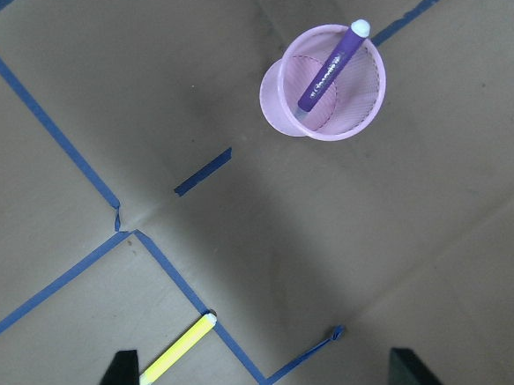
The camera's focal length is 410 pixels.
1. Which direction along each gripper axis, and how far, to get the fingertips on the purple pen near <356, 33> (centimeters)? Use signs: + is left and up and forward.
(-8.0, 17.2, 16.4)
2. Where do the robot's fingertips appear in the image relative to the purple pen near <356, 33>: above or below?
below
